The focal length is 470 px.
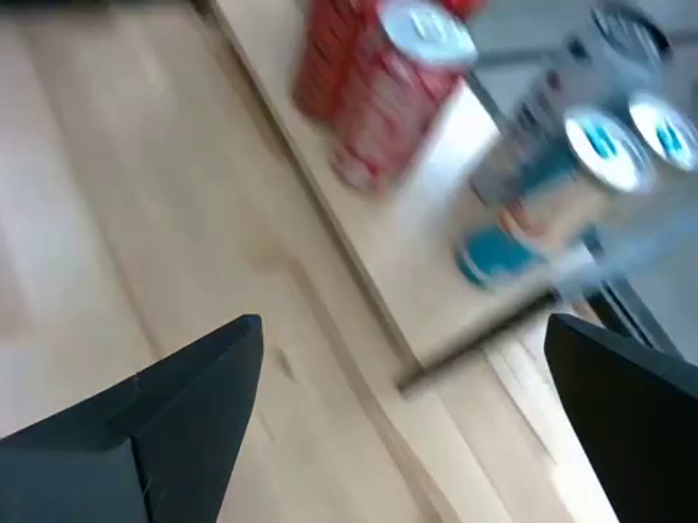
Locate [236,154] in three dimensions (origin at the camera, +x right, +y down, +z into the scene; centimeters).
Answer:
(-9.4, -9.0, 40.0)

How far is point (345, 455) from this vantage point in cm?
31.0

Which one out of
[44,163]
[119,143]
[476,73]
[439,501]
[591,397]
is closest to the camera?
[591,397]

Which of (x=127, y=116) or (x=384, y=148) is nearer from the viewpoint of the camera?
(x=384, y=148)

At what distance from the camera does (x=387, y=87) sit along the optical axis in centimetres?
27.1

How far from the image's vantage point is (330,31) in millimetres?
305

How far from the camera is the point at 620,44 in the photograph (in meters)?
0.26

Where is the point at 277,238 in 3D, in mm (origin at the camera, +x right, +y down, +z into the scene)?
(-56, -18, 373)

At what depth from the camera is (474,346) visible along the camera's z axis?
0.24 m

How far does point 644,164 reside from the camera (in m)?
0.25

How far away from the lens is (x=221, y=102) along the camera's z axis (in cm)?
42.3

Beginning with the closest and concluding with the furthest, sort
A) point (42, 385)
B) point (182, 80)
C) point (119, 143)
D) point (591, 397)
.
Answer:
1. point (591, 397)
2. point (42, 385)
3. point (119, 143)
4. point (182, 80)

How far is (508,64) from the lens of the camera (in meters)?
2.02

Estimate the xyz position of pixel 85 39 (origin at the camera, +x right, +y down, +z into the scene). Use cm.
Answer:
(-22.9, -19.3, 41.6)

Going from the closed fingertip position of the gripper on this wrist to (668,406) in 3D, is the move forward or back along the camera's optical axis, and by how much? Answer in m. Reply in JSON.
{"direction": "back", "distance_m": 0.041}

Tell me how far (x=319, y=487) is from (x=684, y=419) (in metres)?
0.27

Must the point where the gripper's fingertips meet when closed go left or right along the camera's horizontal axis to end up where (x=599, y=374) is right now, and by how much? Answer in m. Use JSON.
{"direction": "right", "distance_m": 0.030}

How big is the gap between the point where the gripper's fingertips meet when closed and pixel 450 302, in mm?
232

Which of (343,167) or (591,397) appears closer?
(591,397)

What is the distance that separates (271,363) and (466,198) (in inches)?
7.91

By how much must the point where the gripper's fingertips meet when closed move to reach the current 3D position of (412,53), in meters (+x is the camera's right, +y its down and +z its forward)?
(0.019, -0.131, 0.146)

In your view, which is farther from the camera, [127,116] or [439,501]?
[127,116]

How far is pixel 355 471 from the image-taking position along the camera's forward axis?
1.008 feet

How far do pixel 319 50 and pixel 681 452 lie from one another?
315mm

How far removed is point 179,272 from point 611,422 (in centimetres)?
30.7

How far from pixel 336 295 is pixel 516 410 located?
0.536 ft

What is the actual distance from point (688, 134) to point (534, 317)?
0.18 metres
